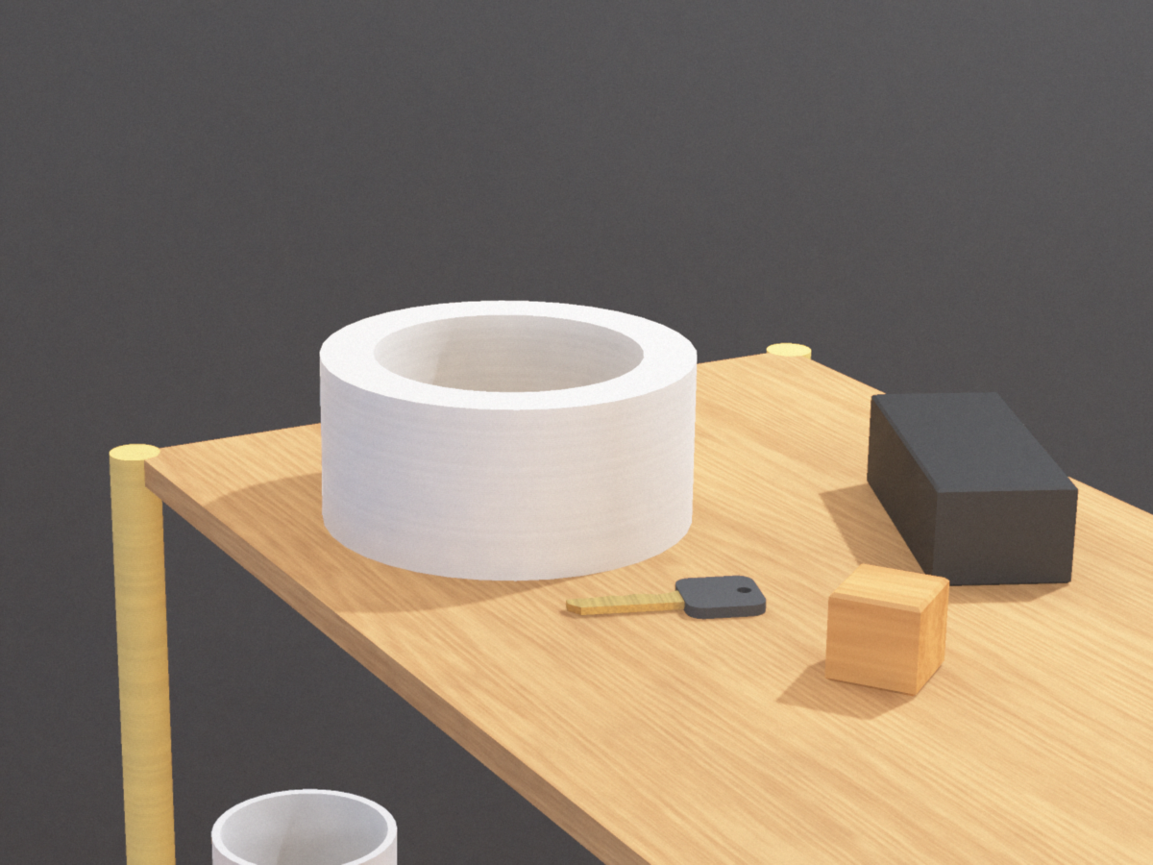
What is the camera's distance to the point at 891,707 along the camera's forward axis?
2.075 feet

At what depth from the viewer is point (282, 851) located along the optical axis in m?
0.987

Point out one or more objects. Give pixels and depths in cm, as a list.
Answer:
- box (971, 489): 69.9 cm
- block (887, 629): 63.6 cm

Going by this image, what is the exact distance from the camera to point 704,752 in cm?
60.7

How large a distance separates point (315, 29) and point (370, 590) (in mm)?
597

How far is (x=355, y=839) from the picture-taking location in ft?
3.225

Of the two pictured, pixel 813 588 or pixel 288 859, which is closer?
pixel 813 588

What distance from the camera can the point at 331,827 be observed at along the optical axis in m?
0.986

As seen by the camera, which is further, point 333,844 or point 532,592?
point 333,844

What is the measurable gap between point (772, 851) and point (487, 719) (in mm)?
90

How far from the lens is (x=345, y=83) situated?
125.3cm

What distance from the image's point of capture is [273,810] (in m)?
0.980

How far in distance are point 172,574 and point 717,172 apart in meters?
0.339

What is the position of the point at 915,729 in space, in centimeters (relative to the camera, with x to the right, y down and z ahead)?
(7.9, 7.0, 62.1)

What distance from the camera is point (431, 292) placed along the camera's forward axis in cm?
128.6

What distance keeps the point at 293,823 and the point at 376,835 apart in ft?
0.111

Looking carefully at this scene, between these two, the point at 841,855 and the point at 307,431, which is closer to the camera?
the point at 841,855

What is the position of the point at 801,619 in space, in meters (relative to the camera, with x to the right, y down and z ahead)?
(0.058, 0.048, 0.684)
